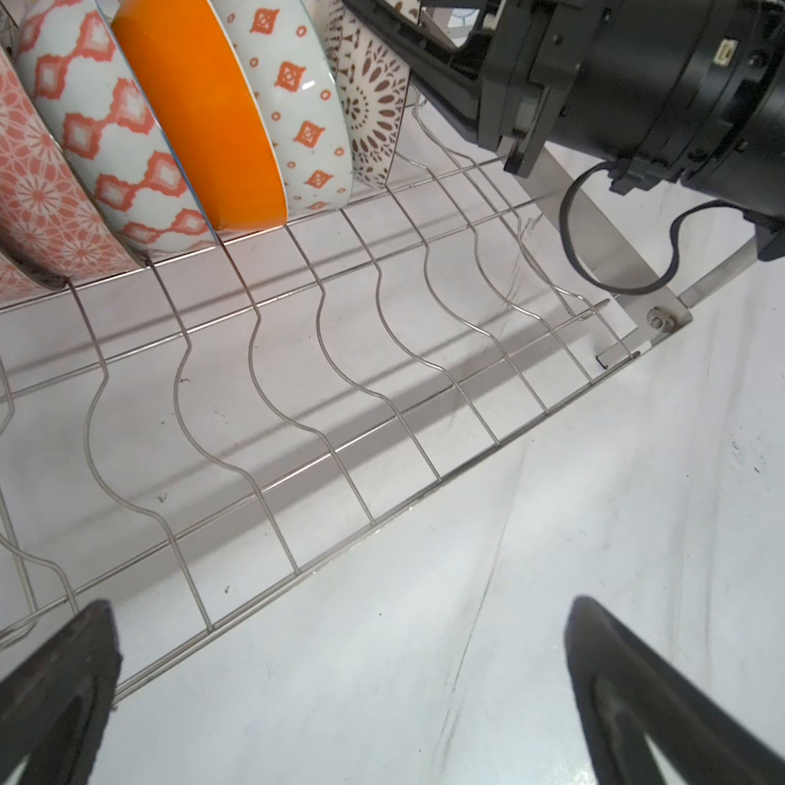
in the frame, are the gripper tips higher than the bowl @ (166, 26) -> No.
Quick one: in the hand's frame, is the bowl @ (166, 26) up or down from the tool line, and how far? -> The TCP, moving up or down in the tool frame to center on the bowl @ (166, 26), needs to go 0.117 m up.
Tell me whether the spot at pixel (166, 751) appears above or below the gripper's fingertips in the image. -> In the image, the spot at pixel (166, 751) is below the gripper's fingertips.
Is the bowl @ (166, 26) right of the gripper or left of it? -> The side of the gripper that the bowl @ (166, 26) is on is the left.
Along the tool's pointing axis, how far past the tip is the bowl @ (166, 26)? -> The axial distance from the jaws to the bowl @ (166, 26) is 0.144 m.
